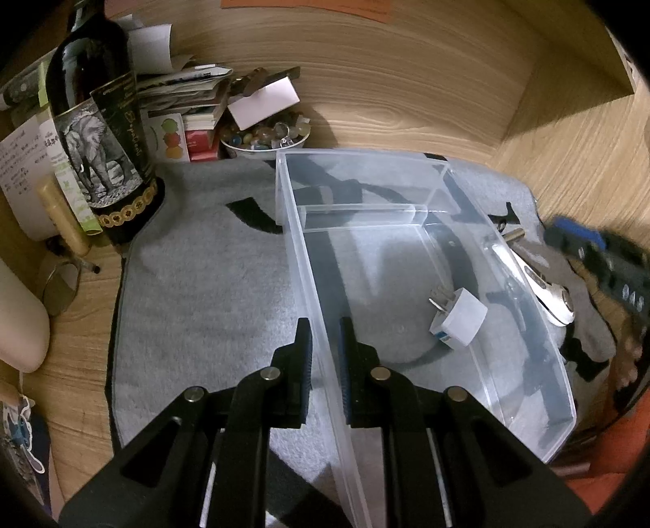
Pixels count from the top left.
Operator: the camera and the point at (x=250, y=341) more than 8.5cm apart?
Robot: yes
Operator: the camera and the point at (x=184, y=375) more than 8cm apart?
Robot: yes
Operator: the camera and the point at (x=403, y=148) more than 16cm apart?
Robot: yes
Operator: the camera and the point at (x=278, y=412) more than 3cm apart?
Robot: yes
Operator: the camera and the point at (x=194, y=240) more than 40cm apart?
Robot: no
